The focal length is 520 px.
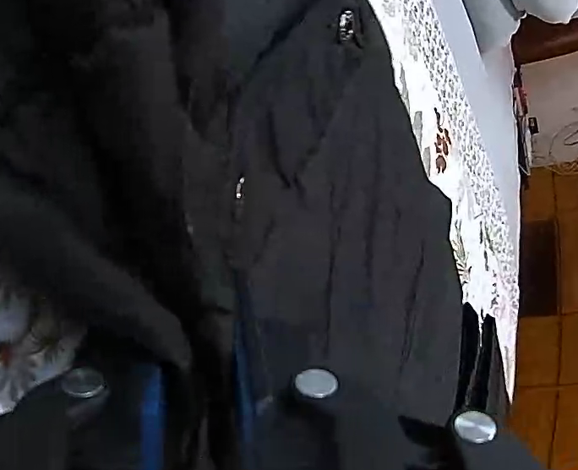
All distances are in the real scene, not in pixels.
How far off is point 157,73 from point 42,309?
66mm

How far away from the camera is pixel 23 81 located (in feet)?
0.262

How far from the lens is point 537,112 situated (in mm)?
2290

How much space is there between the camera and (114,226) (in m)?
0.092

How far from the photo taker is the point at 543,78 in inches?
84.09

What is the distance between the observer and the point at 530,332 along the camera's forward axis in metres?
2.074

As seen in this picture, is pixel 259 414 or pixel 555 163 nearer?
pixel 259 414

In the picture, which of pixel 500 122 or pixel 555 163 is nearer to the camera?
pixel 500 122

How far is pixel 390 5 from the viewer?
50.1 cm

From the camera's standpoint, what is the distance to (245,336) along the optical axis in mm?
92

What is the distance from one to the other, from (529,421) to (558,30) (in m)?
1.561

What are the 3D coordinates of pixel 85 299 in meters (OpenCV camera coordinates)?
(-0.037, 0.013, 0.089)

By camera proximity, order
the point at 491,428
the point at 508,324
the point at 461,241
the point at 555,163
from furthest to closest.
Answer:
1. the point at 555,163
2. the point at 508,324
3. the point at 461,241
4. the point at 491,428

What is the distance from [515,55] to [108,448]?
228.1cm

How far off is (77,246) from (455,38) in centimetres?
86.1

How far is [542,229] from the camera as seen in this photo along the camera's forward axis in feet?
7.878

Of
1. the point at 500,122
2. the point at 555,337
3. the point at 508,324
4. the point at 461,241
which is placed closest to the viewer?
the point at 461,241

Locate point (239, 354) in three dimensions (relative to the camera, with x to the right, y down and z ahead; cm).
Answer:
(-0.8, 2.1, 8.8)

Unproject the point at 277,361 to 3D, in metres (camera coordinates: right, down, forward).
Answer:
(-0.001, 0.022, 0.088)

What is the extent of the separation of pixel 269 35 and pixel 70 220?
0.081 meters

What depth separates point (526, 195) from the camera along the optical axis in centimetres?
250.9

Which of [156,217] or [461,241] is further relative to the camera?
[461,241]

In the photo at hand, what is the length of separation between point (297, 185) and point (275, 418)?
97 mm
